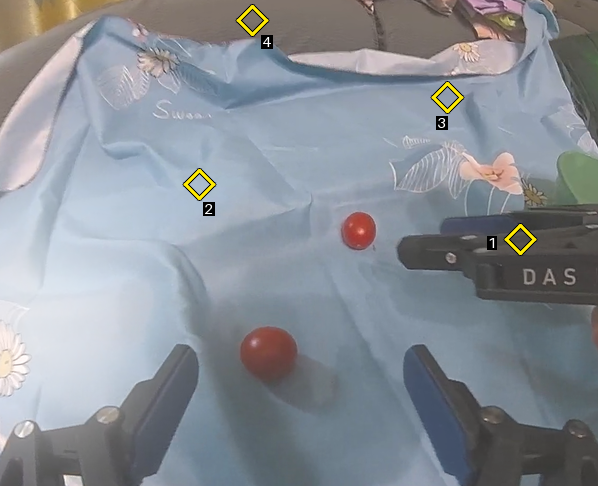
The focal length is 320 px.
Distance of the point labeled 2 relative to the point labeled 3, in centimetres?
about 46.7 centimeters
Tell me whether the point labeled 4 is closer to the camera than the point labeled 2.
no
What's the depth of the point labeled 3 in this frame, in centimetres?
about 49.1 centimeters
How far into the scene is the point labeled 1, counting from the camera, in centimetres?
about 11.3 centimeters
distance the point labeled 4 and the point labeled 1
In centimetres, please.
about 48.1 centimeters
